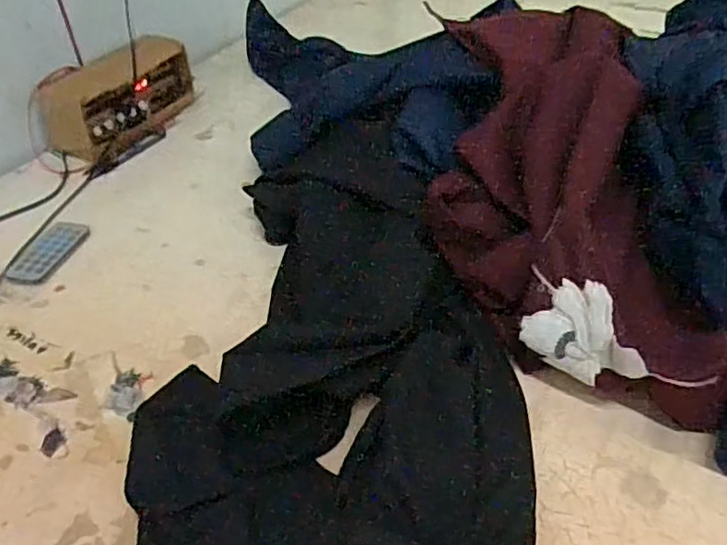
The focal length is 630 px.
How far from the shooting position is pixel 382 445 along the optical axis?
0.41m

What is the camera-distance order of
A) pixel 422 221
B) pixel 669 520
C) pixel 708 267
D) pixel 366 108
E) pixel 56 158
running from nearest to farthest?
pixel 669 520, pixel 708 267, pixel 422 221, pixel 366 108, pixel 56 158

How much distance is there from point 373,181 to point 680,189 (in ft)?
0.78

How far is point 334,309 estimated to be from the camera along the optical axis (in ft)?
1.61

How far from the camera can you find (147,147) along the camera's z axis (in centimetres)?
75.2

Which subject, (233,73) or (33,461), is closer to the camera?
(33,461)

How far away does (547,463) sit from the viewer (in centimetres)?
41.6

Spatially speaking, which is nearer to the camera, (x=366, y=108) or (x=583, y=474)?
(x=583, y=474)

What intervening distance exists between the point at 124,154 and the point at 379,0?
0.55 meters

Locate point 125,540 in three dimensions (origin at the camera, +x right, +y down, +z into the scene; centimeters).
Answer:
(-14.7, 16.6, 38.1)

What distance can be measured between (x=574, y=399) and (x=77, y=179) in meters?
0.56

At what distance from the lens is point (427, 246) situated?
0.50m

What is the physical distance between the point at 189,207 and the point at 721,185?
1.543 feet

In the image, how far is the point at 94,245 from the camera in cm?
60.5

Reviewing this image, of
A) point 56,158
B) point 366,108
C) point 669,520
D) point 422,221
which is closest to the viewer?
point 669,520

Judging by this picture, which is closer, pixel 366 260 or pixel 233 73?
pixel 366 260

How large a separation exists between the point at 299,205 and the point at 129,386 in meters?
0.21

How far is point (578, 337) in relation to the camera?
42.4 centimetres

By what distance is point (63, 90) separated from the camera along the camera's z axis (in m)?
0.70

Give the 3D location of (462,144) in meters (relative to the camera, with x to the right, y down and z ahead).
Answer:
(0.082, -0.108, 0.534)

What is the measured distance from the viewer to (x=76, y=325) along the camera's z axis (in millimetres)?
525

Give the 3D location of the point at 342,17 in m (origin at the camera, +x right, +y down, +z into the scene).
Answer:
(-0.034, -0.408, 1.020)

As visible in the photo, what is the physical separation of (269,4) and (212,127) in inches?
15.60
